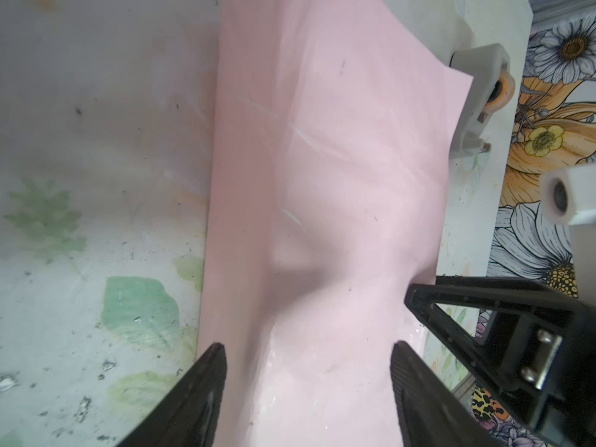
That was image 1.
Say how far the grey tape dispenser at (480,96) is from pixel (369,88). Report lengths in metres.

0.266

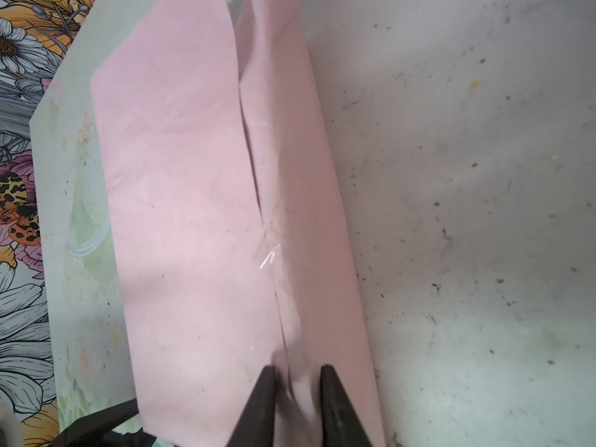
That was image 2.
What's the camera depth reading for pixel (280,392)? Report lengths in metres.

0.082

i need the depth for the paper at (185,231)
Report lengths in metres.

0.119

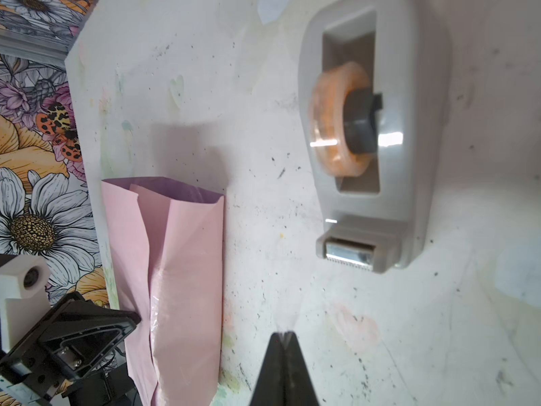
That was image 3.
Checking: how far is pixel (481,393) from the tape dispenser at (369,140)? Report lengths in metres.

0.143

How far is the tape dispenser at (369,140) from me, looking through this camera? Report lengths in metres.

0.093

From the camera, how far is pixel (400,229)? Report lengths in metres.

0.107

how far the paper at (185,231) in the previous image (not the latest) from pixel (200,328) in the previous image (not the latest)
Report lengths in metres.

0.043

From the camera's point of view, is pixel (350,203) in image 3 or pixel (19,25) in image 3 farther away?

pixel (19,25) in image 3

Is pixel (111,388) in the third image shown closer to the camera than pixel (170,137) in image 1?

Nope

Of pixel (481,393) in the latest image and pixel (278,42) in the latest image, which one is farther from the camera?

pixel (278,42) in the latest image

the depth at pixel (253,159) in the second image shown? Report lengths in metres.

0.095

